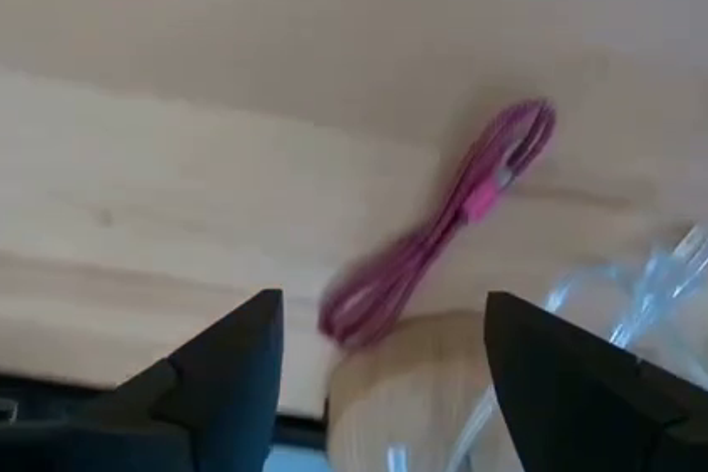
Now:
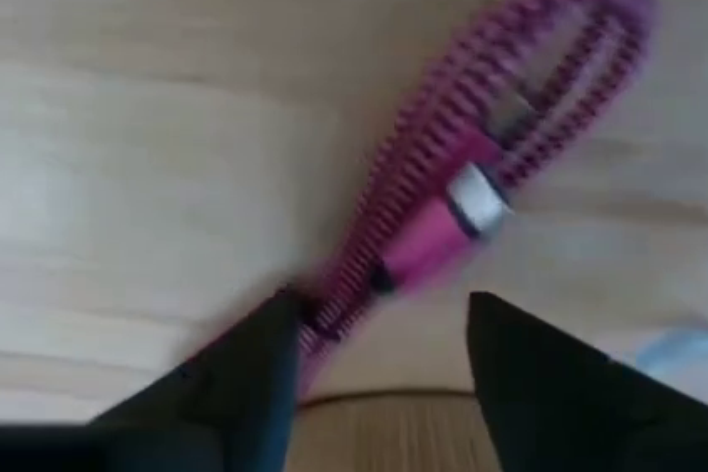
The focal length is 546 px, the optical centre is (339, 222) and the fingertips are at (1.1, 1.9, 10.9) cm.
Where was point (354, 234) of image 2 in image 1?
[450, 197]
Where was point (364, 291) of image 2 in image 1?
[451, 224]
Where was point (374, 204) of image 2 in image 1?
[461, 182]
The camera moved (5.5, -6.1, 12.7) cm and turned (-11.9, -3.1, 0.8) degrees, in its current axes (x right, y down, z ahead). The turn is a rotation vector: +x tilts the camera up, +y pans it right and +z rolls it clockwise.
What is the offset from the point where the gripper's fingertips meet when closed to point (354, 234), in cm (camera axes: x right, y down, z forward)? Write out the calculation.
Match in image 1: (450, 197)
Lens distortion: small
Corrected for the turn = (450, 197) rotated by (11.9, 3.1, -0.8) degrees = (484, 78)
Parallax in y = 78 − 234 = -156 px
Pixels from centre = 78 − 222 = -144 px
Depth = (focal length × move down − pixels from centre × move ahead) ÷ parallax = (546 × (-6.1) − (-144) × 12.7) ÷ (-156) = (-3330.6 − (-1828.8)) ÷ (-156) = -1501.8 ÷ (-156) = 9.6 cm
Right of the camera = (x − centre x) × depth ÷ focal length = (354 − 339) × 9.6 ÷ 546 = 0.3 cm
Down from the camera = (y − centre y) × depth ÷ focal length = (234 − 222) × 9.6 ÷ 546 = 0.2 cm
From the fingertips = (right, down, depth) − fingertips = (0.3, 0.2, 9.6) − (1.1, 1.9, 10.9) = (-0.8, -1.7, -1.3) cm
Between the fingers? no
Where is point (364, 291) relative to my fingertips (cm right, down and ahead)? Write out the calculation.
Match in image 1: (451, 224)
Lens distortion: small
Corrected for the turn = (451, 224) rotated by (11.9, 3.1, -0.8) degrees = (484, 106)
Parallax in y = 106 − 291 = -185 px
Pixels from centre = 106 − 222 = -116 px
Depth = (focal length × move down − pixels from centre × move ahead) ÷ parallax = (546 × (-6.1) − (-116) × 12.7) ÷ (-185) = (-3330.6 − (-1473.2)) ÷ (-185) = -1857.4 ÷ (-185) = 10.0 cm
Right of the camera = (x − centre x) × depth ÷ focal length = (364 − 339) × 10.0 ÷ 546 = 0.5 cm
Down from the camera = (y − centre y) × depth ÷ focal length = (291 − 222) × 10.0 ÷ 546 = 1.3 cm
From the fingertips = (right, down, depth) − fingertips = (0.5, 1.3, 10.0) − (1.1, 1.9, 10.9) = (-0.6, -0.6, -0.9) cm
Between the fingers? yes
